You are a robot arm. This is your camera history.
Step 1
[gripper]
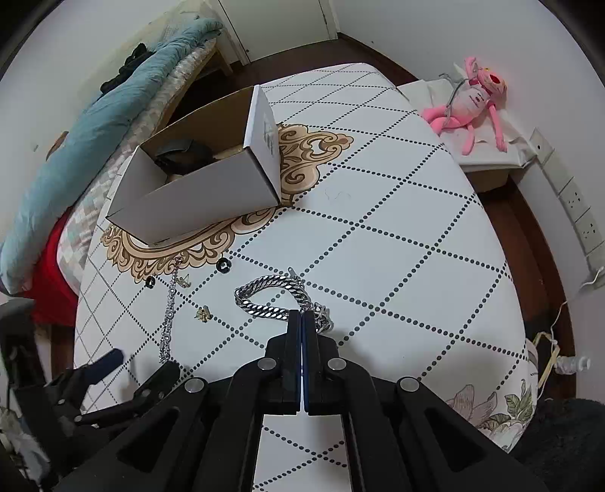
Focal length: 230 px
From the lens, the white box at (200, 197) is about 18.1 centimetres away.
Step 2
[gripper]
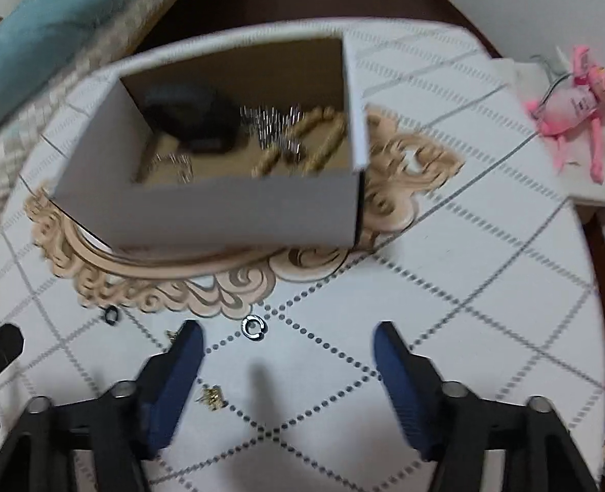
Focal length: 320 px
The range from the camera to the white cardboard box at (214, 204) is 14.5 centimetres.
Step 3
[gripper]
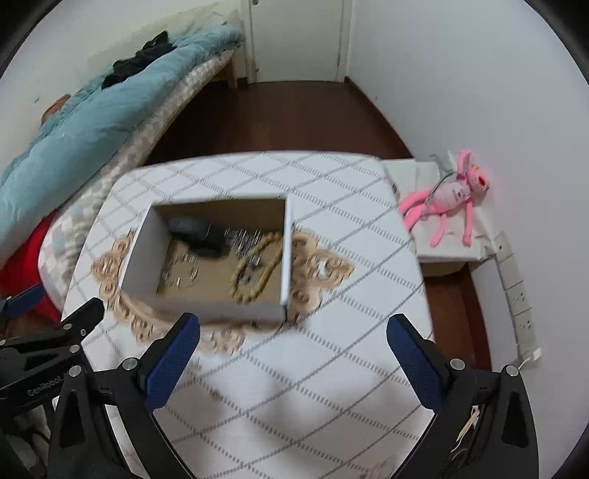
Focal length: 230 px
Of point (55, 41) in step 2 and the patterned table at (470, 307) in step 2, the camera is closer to the patterned table at (470, 307) in step 2.
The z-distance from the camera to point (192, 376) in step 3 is 20.9 centimetres.
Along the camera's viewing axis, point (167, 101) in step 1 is 61.4 centimetres out.
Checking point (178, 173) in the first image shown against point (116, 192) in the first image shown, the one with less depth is point (116, 192) in the first image shown.
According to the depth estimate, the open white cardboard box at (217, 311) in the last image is 21.3 centimetres from the camera.
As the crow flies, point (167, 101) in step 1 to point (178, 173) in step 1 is 67.8 centimetres.
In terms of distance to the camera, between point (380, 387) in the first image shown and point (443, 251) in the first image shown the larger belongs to point (443, 251) in the first image shown.
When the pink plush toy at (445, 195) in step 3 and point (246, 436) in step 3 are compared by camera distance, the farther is the pink plush toy at (445, 195) in step 3.
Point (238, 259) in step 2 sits 18.8 centimetres from the camera.
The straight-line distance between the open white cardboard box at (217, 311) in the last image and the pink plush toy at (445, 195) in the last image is 74.0 centimetres.
